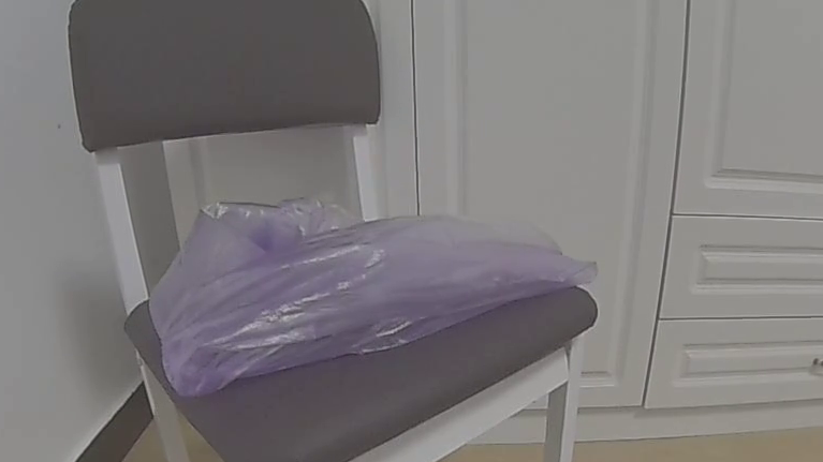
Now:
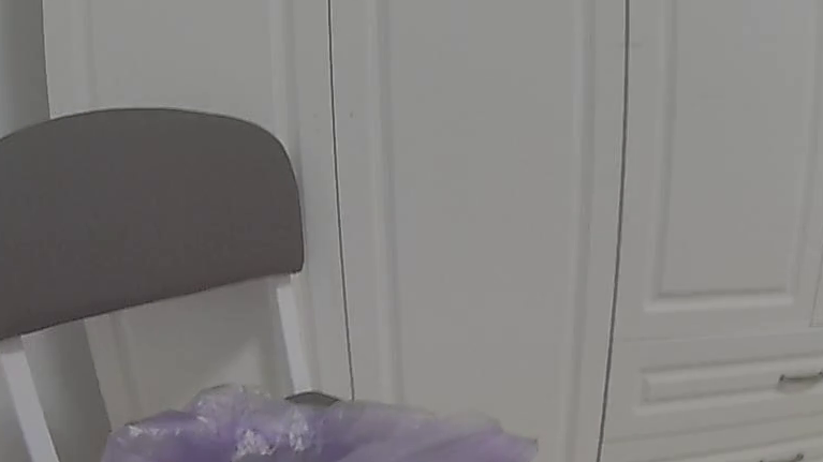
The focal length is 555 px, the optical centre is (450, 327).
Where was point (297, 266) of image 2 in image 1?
[374, 117]
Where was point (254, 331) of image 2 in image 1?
[330, 180]
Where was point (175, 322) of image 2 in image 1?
[254, 175]
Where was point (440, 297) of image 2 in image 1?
[507, 157]
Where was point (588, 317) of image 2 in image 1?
[649, 188]
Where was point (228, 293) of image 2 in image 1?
[307, 135]
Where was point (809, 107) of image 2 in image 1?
out of view
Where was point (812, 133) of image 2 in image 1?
out of view
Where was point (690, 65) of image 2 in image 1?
out of view
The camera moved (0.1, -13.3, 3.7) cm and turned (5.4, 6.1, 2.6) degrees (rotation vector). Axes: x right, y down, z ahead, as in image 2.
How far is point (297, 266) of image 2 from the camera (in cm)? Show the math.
Match in image 1: (374, 117)
Lens distortion: too large to triangulate
Estimated depth ≈ 69.8 cm
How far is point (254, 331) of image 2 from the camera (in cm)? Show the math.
Match in image 1: (330, 180)
Lens distortion: small
With the camera's turn undone = (330, 180) rotated by (-5.4, -6.1, -2.6) degrees = (264, 238)
Disparity in y = 238 - 331 = -93 px
Pixels from centre = 238 - 327 = -89 px
Depth = (focal length · move down - pixels from centre · move ahead) / disparity = (555 · (-13.3) - (-89) · 3.7) / (-93) = (-7381.5 - (-329.3)) / (-93) = -7052.2 / (-93) = 75.8 cm
